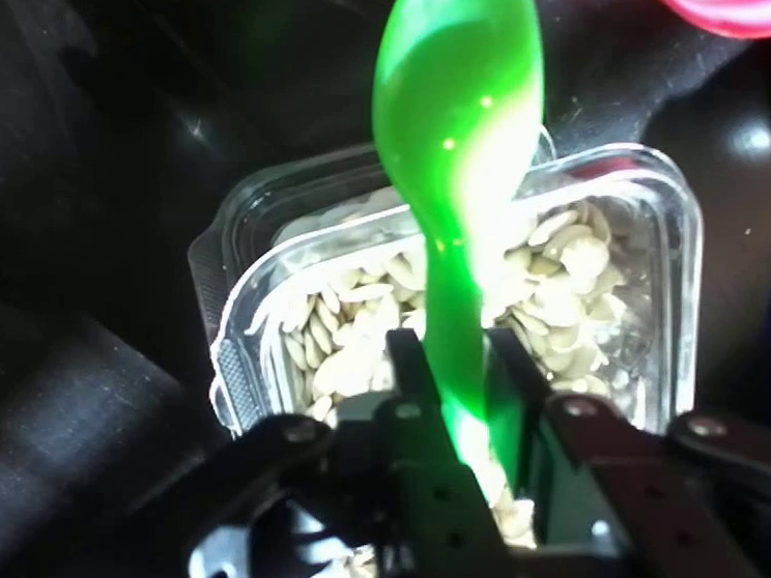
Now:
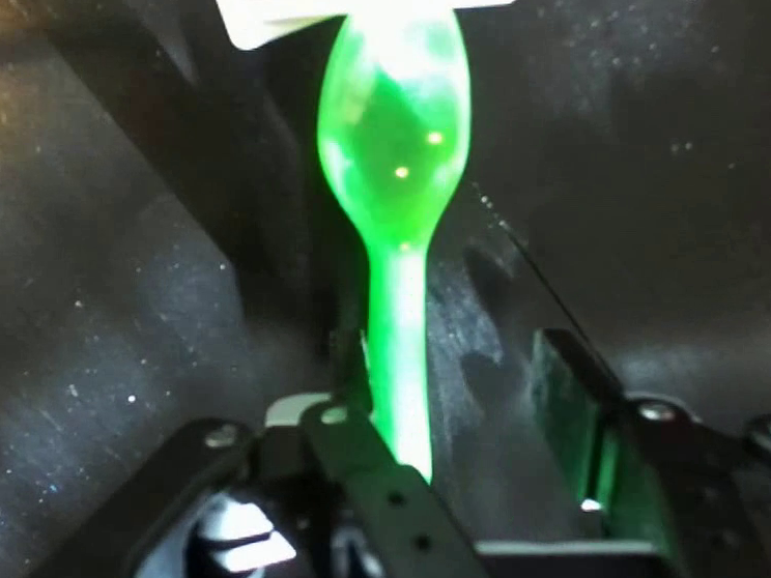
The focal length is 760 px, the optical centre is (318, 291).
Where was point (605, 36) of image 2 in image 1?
out of view
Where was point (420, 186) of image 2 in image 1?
moved
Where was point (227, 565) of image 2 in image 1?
moved
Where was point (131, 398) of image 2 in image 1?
out of view
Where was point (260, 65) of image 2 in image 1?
out of view
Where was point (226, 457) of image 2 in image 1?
on the gripper
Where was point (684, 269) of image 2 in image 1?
out of view
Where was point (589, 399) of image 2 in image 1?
on the gripper
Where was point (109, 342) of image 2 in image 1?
out of view
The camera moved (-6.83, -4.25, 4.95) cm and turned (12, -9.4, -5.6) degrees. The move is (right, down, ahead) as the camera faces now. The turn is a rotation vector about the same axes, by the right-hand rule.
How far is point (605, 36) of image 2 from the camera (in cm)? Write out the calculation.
Match in image 1: out of view, so can't triangulate
Depth ≈ 16.9 cm
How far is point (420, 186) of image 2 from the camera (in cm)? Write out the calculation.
Match in image 1: it moved, so can't triangulate
Depth ≈ 15.3 cm
